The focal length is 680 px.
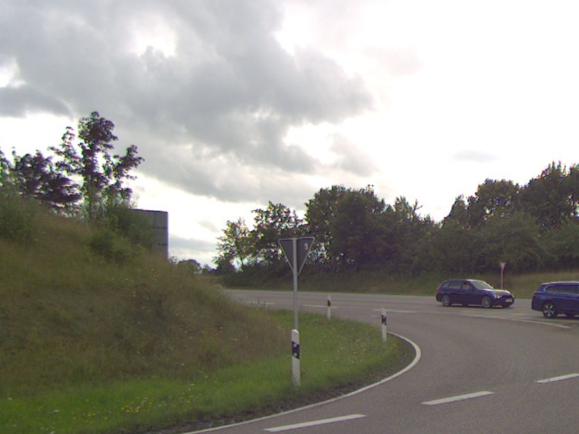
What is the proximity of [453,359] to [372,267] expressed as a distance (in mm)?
57025

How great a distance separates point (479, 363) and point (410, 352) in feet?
8.20

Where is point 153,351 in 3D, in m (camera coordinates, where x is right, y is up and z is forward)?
(-2.82, -2.73, 14.66)

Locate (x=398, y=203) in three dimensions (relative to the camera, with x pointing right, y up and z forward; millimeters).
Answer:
(12852, 1534, 79083)

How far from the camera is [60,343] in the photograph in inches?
522

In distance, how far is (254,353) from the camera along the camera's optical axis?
17.3 m

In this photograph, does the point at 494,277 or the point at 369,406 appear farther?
the point at 494,277

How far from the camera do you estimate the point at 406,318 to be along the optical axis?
25898 millimetres

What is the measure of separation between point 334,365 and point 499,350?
5.23 metres

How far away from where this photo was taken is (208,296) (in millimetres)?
21067

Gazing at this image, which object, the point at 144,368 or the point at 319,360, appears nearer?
the point at 144,368

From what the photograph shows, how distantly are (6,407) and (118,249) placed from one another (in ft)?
30.9

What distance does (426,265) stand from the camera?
219ft

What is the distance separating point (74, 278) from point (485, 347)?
32.6 feet

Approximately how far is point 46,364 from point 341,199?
6198 centimetres

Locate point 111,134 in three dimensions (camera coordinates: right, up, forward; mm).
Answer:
(-8314, 3683, 34474)

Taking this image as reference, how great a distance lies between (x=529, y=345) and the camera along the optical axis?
54.3ft

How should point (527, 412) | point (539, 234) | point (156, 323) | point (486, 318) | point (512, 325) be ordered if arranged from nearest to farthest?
1. point (527, 412)
2. point (156, 323)
3. point (512, 325)
4. point (486, 318)
5. point (539, 234)

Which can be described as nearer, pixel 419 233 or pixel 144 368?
pixel 144 368

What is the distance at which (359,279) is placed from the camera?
70019 millimetres

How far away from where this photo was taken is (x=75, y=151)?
33246 mm

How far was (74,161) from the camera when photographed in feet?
113

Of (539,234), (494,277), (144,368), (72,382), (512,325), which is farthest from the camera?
(539,234)
